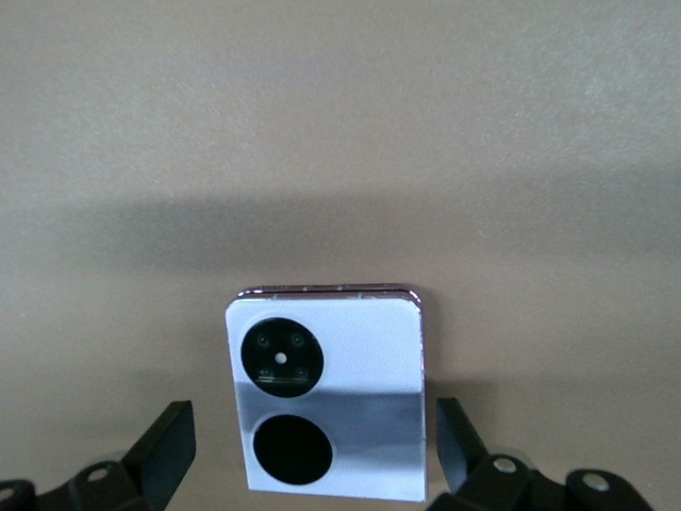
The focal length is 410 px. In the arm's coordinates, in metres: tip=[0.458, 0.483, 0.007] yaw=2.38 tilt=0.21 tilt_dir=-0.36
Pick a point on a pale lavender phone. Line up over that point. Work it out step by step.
Pale lavender phone: pixel (351, 363)
Spot straight below the gripper: (316, 407)
Gap right in the picture ≈ 0.015 m
Gap up in the picture ≈ 0.024 m
Picture right, in the arm's axes = (cos(yaw), sin(yaw)) = (cos(2.38), sin(2.38)) = (-0.724, 0.690)
Picture up, in the arm's axes = (-sin(yaw), cos(yaw)) = (-0.690, -0.724)
Move = gap right * picture right + gap up * picture up = 0.015 * (-0.724, 0.690) + 0.024 * (-0.690, -0.724) = (-0.027, -0.007) m
Goal = tip + move = (0.458, 0.483) + (-0.027, -0.007) = (0.431, 0.476) m
Distance to move = sqrt((-0.027)^2 + (-0.007)^2) = 0.028 m
Lined up already (within 0.02 m)? 0.028 >= 0.02, so no
